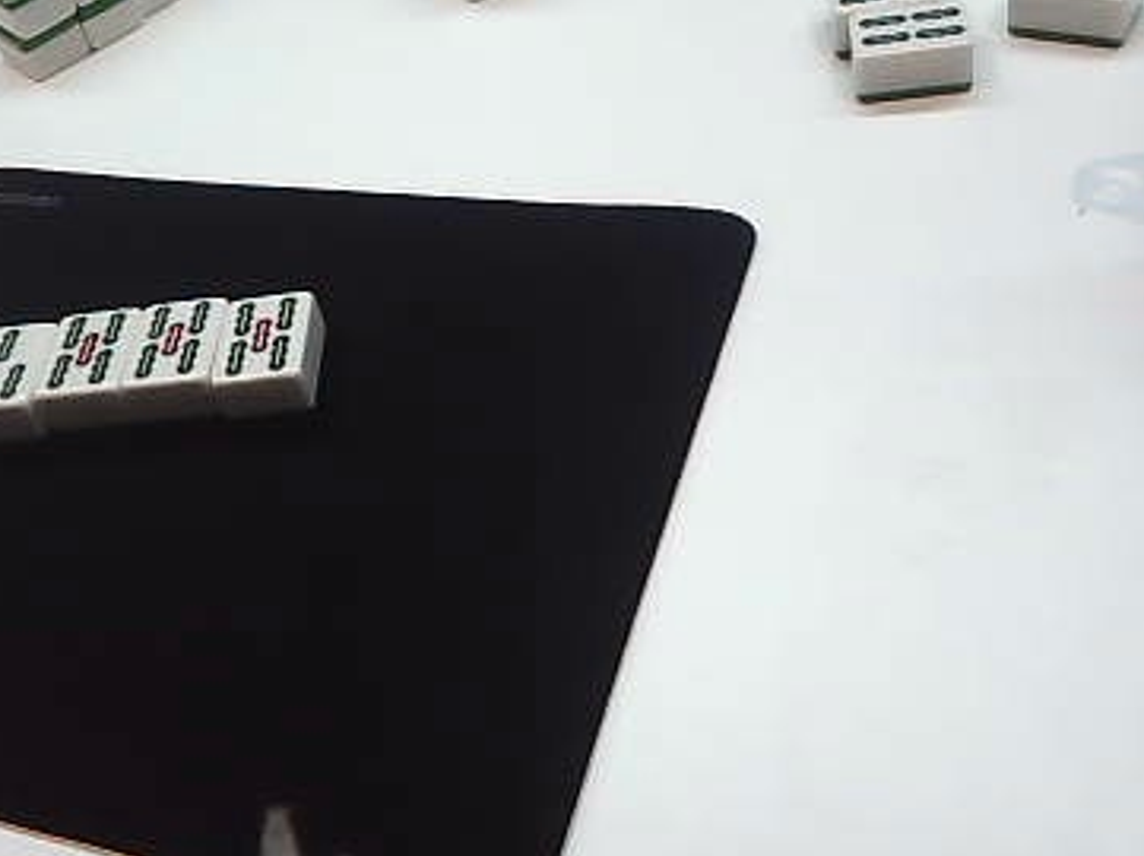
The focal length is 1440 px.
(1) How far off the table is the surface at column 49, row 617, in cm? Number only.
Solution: 0.0
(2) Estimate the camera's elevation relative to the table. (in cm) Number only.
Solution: 34.5
